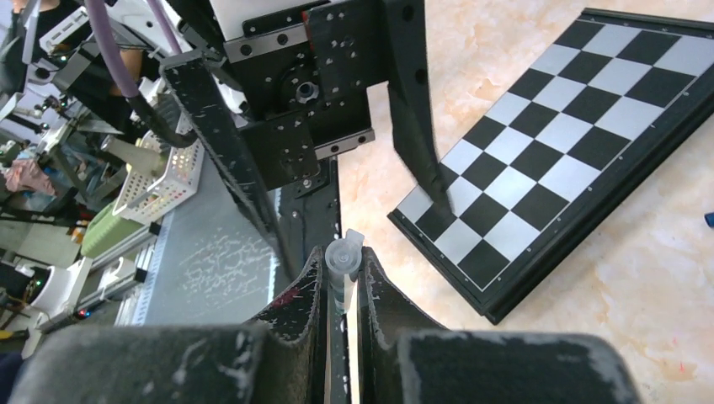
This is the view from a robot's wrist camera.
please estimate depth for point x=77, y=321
Roughly 2.8 feet

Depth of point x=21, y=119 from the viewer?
Roughly 8.4 feet

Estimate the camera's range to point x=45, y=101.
Roughly 8.5 feet

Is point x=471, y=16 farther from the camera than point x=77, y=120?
No

